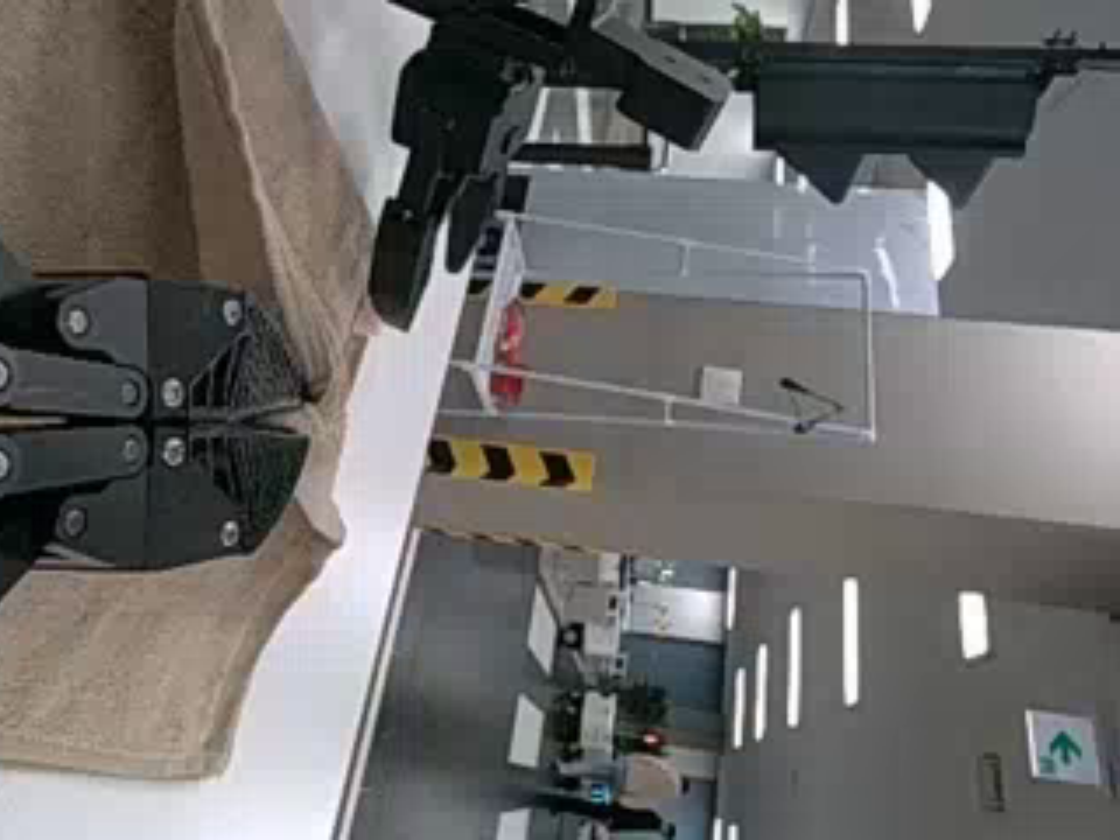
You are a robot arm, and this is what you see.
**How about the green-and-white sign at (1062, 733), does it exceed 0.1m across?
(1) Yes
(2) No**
(1) Yes

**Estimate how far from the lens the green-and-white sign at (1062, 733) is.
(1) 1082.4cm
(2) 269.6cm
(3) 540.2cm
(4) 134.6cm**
(2) 269.6cm

